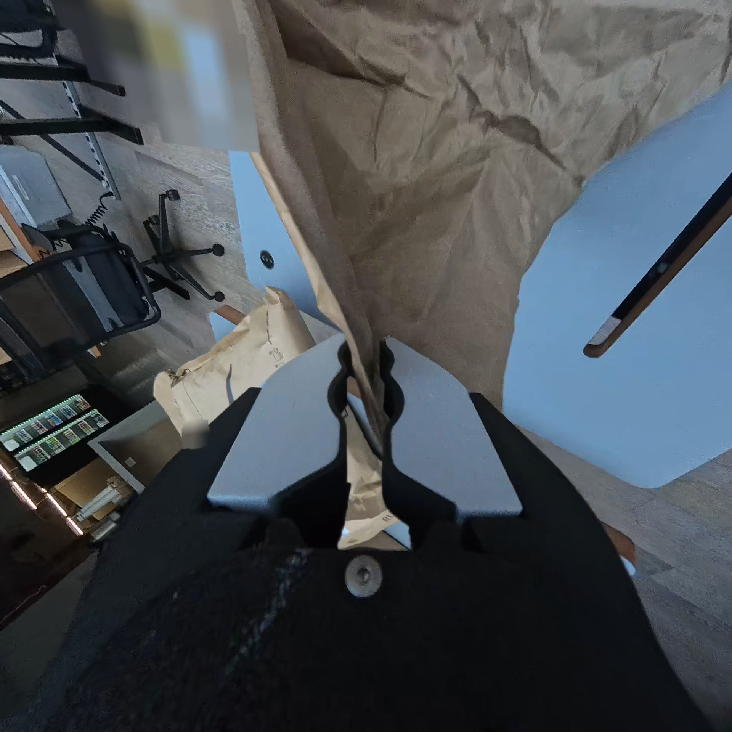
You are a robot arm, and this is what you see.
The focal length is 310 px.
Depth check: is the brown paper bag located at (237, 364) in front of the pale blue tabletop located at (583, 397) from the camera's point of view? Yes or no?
No.
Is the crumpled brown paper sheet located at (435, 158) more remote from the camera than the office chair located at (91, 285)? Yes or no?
No.
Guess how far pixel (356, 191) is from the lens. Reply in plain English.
Pixel (356, 191) appears at a camera distance of 5.7 inches.
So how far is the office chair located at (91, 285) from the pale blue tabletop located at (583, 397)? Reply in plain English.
The straight-line distance between the office chair located at (91, 285) and the pale blue tabletop located at (583, 397) is 81.2 inches.
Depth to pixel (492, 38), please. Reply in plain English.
In this image, the depth of pixel (492, 38) is roughly 7.9 inches.
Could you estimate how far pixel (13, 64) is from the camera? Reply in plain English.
Pixel (13, 64) has a depth from the camera of 55.7 inches.
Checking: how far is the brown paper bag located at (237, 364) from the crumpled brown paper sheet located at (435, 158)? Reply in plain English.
The distance from the brown paper bag located at (237, 364) to the crumpled brown paper sheet located at (435, 158) is 16.4 inches.
